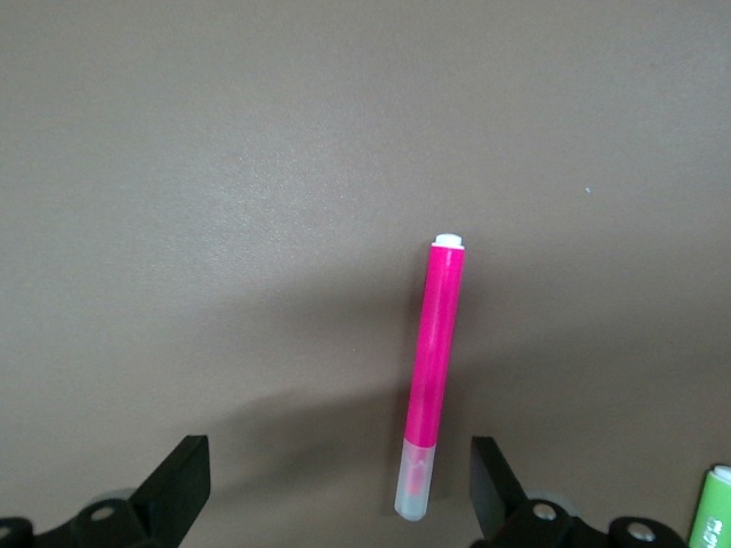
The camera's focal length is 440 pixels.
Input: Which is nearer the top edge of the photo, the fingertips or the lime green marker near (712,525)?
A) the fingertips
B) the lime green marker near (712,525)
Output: A
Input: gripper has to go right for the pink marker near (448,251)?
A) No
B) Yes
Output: B
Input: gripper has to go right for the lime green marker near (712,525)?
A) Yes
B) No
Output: A
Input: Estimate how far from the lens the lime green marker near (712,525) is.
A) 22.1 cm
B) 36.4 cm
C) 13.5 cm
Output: A
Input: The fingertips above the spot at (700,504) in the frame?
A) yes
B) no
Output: A
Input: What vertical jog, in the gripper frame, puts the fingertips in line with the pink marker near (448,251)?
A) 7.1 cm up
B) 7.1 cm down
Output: A
